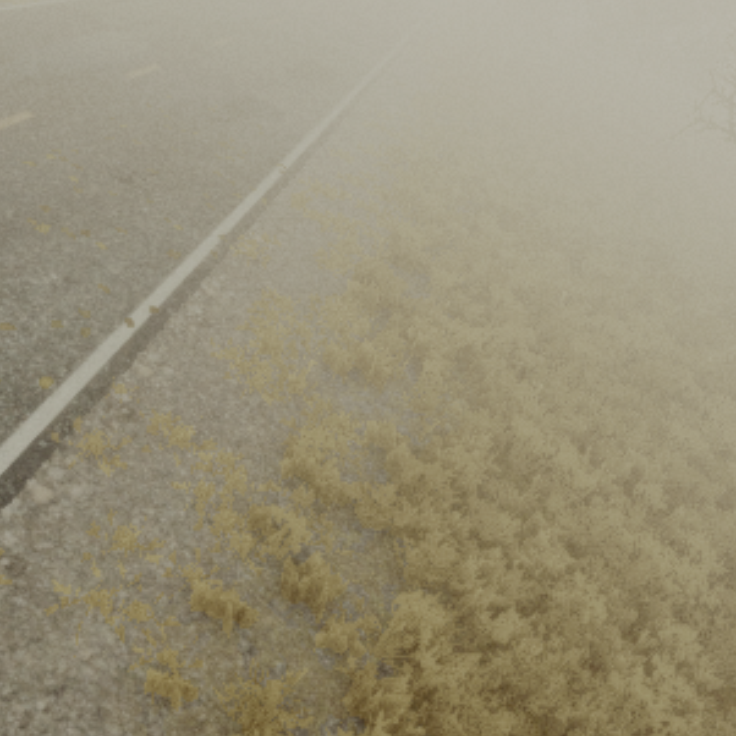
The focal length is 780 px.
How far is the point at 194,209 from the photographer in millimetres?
11121

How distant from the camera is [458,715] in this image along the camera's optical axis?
623 cm

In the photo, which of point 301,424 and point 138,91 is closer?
point 301,424

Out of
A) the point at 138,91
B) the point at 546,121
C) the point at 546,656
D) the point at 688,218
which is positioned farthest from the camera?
the point at 546,121

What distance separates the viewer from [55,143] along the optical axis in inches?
430

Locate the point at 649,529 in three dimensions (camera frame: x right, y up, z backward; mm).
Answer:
(3031, -1701, -9153)

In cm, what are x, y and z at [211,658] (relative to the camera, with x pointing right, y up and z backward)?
(-116, -207, -584)

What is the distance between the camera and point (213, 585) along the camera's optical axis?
250 inches

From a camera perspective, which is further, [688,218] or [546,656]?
[688,218]

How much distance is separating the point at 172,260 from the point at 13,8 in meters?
10.3

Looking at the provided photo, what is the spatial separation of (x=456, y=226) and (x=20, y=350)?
914 cm

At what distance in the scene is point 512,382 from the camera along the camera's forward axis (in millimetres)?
10360

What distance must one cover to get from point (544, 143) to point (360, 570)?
19579 millimetres

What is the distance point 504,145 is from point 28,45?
464 inches

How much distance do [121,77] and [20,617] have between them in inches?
464

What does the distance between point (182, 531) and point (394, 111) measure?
669 inches

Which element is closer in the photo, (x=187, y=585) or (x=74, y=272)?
(x=187, y=585)

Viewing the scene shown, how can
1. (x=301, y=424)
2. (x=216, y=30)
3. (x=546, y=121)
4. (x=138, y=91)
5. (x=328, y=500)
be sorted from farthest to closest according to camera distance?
(x=546, y=121), (x=216, y=30), (x=138, y=91), (x=301, y=424), (x=328, y=500)

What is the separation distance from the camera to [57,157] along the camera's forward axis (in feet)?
34.7

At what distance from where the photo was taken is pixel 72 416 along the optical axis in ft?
23.0

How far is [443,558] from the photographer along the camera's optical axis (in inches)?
276
